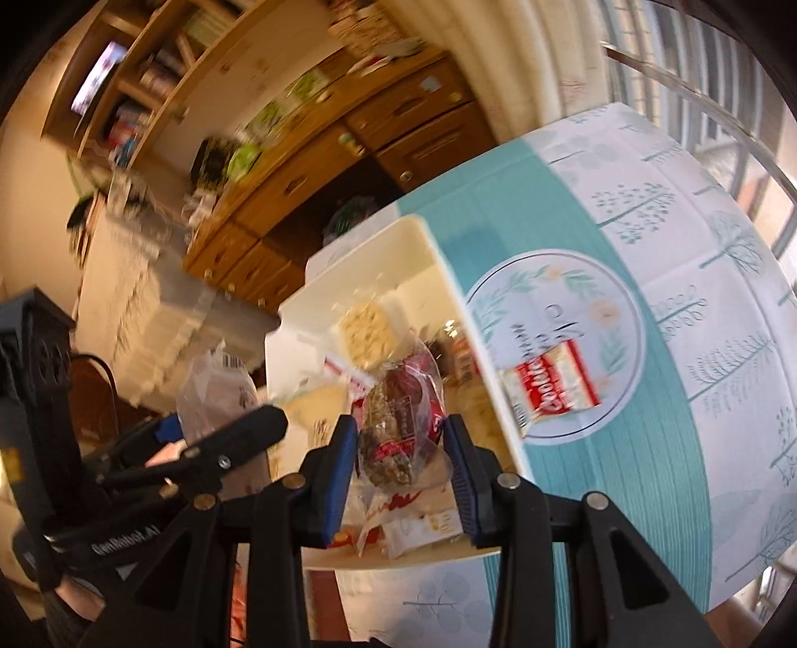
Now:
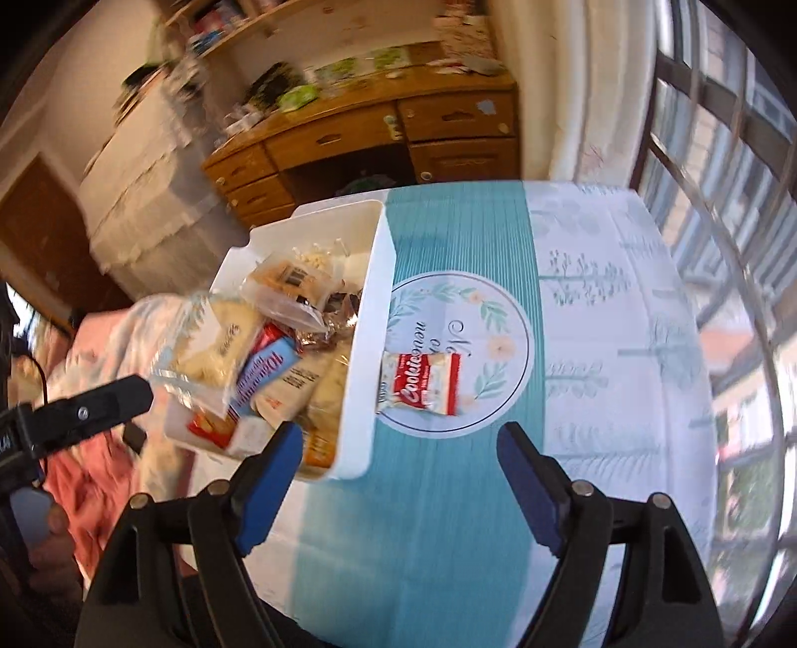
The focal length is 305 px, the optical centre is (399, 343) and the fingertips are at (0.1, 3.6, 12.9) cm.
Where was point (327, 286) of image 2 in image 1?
[396, 332]
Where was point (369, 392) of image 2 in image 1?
[514, 424]
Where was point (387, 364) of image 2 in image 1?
[510, 384]
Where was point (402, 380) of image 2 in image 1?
[536, 393]
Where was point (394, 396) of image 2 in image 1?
[535, 413]
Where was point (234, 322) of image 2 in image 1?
[318, 418]
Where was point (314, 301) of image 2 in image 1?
[395, 354]
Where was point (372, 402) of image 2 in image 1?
[516, 430]
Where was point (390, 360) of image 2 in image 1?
[509, 378]
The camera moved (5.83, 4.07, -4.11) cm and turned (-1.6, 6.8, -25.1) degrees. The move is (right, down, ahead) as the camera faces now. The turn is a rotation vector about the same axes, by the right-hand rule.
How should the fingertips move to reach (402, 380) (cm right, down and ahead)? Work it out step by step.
Match in image 1: (536, 393)
Lens distortion: too large to triangulate
Estimated depth ≈ 29.9 cm
Right of the camera = (x − centre x) × depth ÷ focal length = (402 − 399) × 29.9 ÷ 305 = 0.3 cm
Down from the camera = (y − centre y) × depth ÷ focal length = (380 − 343) × 29.9 ÷ 305 = 3.6 cm
From the fingertips = (right, down, depth) − fingertips = (0.3, 3.6, 29.9) − (0.1, 3.6, 12.9) = (0.2, 0.0, 17.0) cm
Between the fingers? no
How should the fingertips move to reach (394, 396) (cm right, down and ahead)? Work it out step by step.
Match in image 1: (535, 413)
Lens distortion: too large to triangulate
Estimated depth ≈ 29.6 cm
Right of the camera = (x − centre x) × depth ÷ focal length = (394 − 399) × 29.6 ÷ 305 = -0.5 cm
Down from the camera = (y − centre y) × depth ÷ focal length = (396 − 343) × 29.6 ÷ 305 = 5.1 cm
From the fingertips = (right, down, depth) − fingertips = (-0.5, 5.1, 29.6) − (0.1, 3.6, 12.9) = (-0.6, 1.5, 16.7) cm
Between the fingers? no
